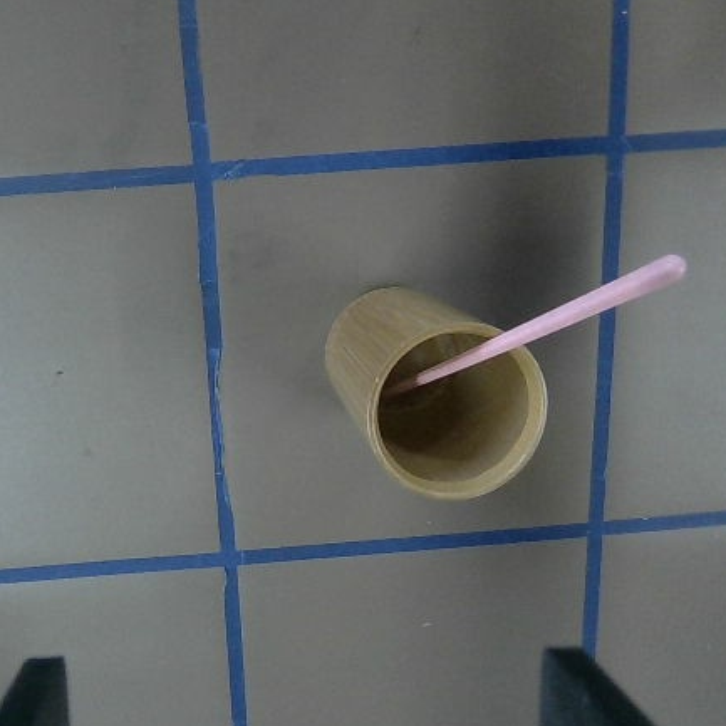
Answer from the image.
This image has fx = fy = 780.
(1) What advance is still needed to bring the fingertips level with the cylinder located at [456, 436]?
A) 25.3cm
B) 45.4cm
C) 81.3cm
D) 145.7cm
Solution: A
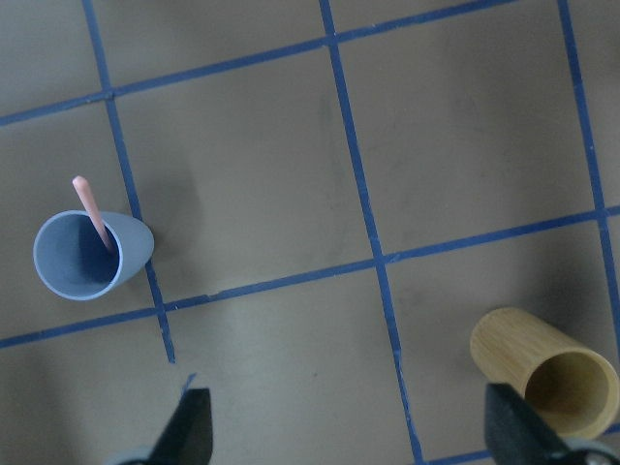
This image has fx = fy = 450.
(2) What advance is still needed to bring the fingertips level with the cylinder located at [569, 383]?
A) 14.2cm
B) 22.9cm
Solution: B
